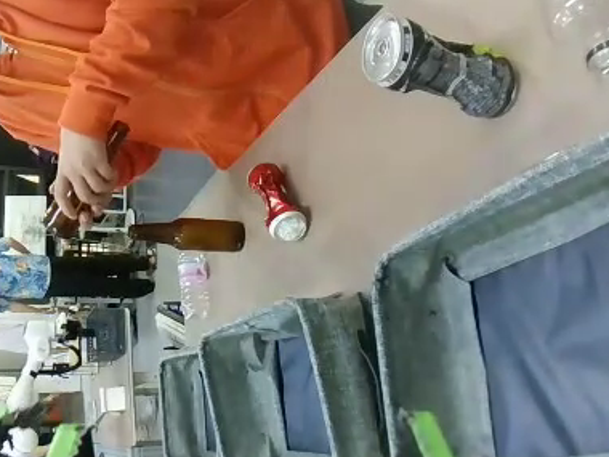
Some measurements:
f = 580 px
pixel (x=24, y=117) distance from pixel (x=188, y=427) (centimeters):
65.4
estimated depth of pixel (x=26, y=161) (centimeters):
577.4
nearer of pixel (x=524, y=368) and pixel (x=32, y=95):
pixel (x=524, y=368)
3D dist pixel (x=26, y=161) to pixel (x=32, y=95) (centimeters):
557.0
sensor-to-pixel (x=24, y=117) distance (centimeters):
89.0
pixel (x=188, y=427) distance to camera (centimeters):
105.9
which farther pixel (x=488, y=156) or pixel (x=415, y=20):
pixel (x=415, y=20)
